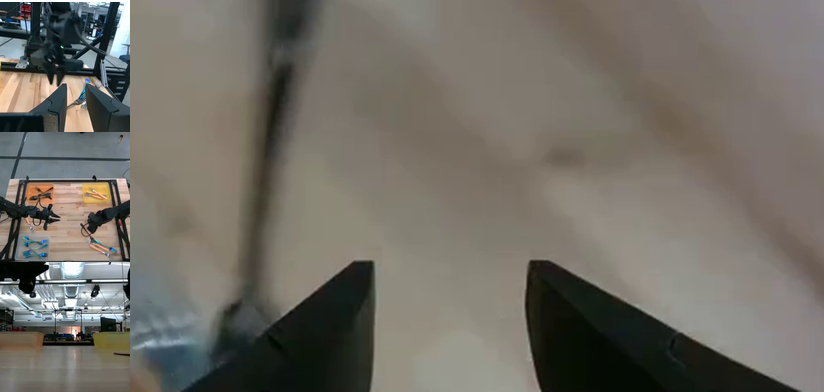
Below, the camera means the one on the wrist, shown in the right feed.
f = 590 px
In tool coordinates, the vertical delta from the gripper's pointing axis to the dark grey fork at (x=276, y=105) is 1.9 cm up.
The TCP must translate sideways to align with the dark grey fork at (x=276, y=105), by 5.0 cm left.
The forward distance from the fingertips along the gripper's pointing direction to the dark grey fork at (x=276, y=105) is 7.5 cm.
